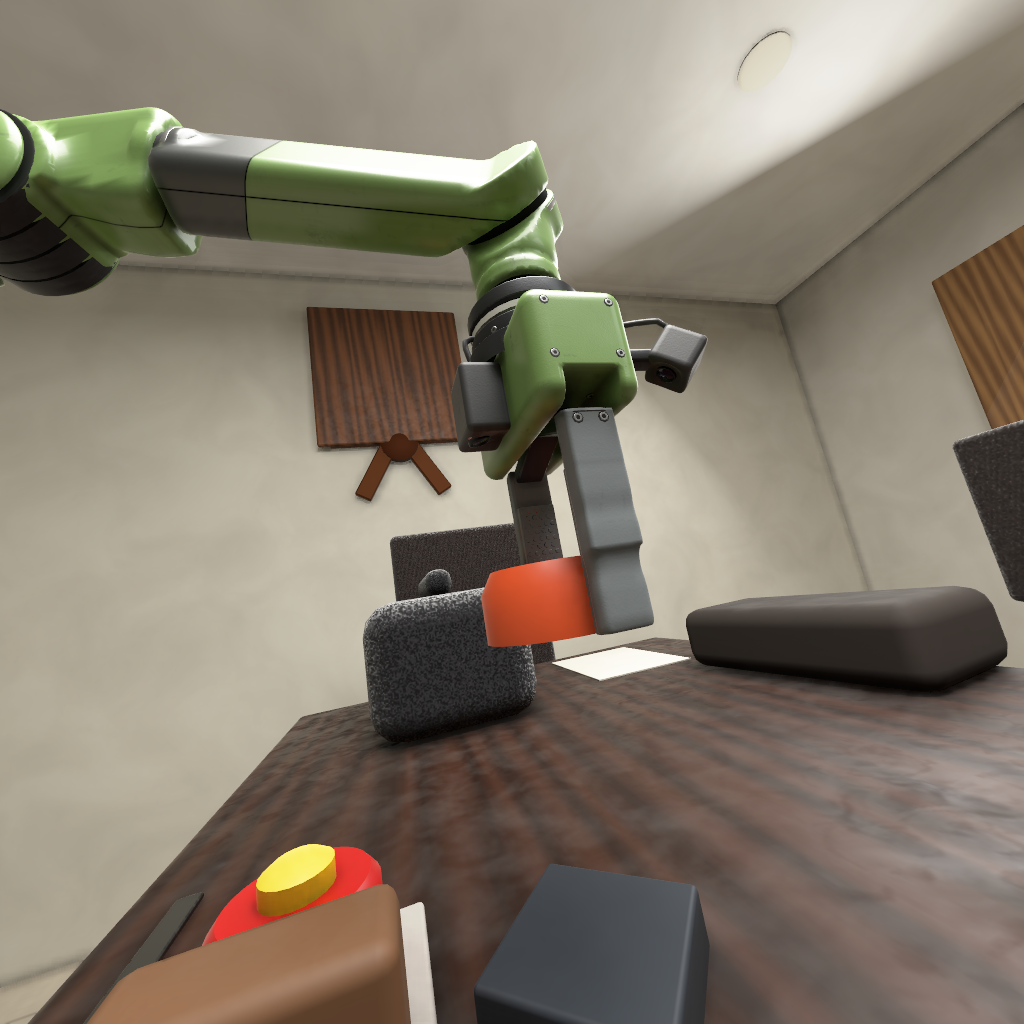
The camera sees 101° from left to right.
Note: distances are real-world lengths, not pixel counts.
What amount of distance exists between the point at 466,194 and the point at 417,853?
47.8 centimetres

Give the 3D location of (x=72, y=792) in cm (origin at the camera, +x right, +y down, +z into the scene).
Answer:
(-154.7, 98.7, 147.6)

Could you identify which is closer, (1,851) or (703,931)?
(703,931)

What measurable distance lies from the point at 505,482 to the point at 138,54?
1885mm

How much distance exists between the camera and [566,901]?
0.760ft

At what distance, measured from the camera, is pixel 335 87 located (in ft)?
4.659

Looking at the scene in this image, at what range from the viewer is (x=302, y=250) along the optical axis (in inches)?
79.07

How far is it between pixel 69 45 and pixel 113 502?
4.745 feet

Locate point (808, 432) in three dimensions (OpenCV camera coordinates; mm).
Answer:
(2036, -546, 2879)

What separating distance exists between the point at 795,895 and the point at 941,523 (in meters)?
3.013

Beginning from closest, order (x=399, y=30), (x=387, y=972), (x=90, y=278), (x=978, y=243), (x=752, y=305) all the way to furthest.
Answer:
(x=387, y=972), (x=90, y=278), (x=399, y=30), (x=978, y=243), (x=752, y=305)

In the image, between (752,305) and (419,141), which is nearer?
(419,141)

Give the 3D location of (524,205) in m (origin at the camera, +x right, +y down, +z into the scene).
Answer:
(0.007, -0.164, 0.224)

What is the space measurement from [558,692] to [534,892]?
59.5 cm

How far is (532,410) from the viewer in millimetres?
177

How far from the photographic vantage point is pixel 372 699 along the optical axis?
64.4 cm

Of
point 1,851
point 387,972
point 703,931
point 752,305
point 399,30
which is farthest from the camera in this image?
point 752,305

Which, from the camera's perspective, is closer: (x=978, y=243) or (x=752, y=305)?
(x=978, y=243)

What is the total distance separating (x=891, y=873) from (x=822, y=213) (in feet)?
10.360

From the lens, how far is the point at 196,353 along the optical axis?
6.320 feet

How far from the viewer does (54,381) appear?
1750mm

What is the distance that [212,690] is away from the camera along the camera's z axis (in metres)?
1.651

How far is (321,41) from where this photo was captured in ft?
4.274
